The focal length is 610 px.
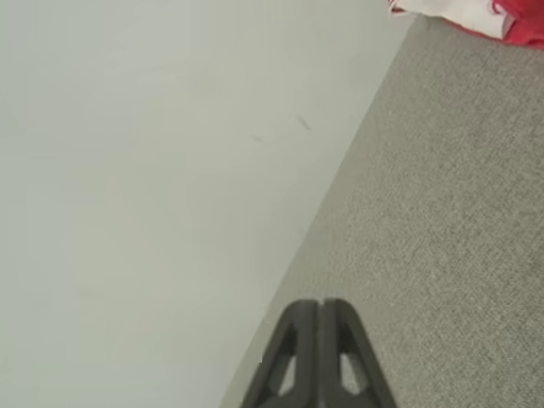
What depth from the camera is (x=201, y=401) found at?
0.61m

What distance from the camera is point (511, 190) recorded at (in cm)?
19.3

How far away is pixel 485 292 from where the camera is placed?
0.18m

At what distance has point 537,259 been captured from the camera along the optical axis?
0.547ft

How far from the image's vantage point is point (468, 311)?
188 mm

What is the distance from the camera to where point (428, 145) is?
10.70 inches

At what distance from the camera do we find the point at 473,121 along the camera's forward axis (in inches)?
9.39

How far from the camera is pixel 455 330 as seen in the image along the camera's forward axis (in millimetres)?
191

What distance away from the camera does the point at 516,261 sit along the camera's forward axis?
176 mm
